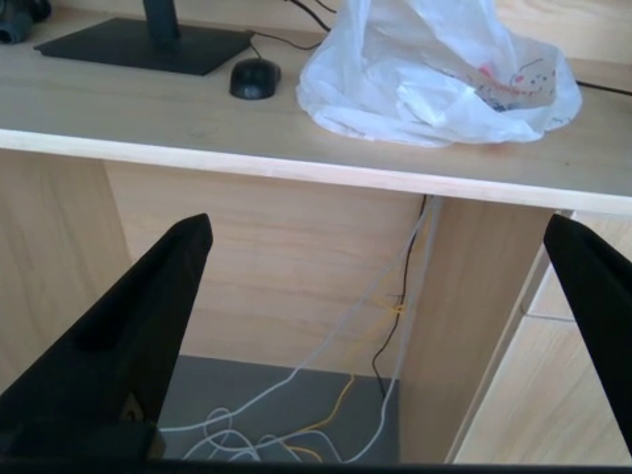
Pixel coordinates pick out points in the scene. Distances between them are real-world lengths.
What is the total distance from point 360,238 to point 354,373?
453 mm

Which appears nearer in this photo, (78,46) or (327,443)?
(78,46)

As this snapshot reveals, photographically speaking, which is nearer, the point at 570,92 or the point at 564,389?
the point at 570,92

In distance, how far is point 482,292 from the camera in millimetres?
526

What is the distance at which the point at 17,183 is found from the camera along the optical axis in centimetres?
70.4

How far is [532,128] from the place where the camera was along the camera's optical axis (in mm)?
332

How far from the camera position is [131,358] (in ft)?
0.262

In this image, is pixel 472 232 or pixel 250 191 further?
pixel 250 191

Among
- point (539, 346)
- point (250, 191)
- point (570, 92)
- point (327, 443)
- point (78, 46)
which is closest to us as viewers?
point (570, 92)

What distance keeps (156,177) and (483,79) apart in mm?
682

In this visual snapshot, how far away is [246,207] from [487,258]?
542 millimetres

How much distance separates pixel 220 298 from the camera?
43.26 inches

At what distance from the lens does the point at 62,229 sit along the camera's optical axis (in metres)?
0.813

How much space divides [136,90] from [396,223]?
55.7 centimetres

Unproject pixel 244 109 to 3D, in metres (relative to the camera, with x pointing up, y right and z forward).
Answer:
(0.127, -0.071, 0.433)

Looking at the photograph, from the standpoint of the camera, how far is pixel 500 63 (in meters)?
0.483

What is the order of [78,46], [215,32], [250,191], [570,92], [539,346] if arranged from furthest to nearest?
[250,191] > [215,32] > [78,46] > [539,346] > [570,92]

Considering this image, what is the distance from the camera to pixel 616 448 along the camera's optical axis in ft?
1.652

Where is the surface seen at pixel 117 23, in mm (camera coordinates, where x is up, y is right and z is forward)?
(303, -279, 626)

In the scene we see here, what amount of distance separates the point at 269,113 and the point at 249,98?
1.60 inches

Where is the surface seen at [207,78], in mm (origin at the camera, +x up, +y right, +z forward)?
(179, -122, 493)

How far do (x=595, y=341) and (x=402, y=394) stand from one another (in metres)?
1.025

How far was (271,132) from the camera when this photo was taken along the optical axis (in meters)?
0.398
